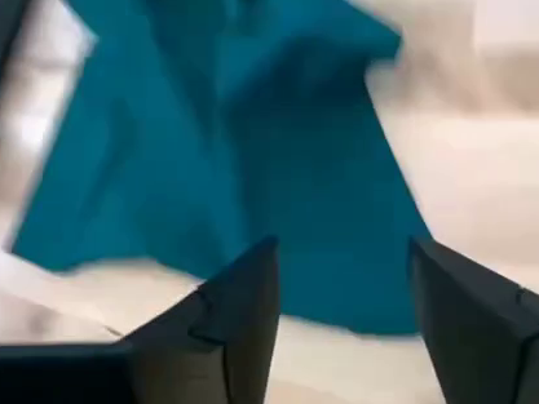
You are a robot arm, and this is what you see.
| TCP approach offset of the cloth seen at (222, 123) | 24cm. |
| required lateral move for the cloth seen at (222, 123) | Left. |
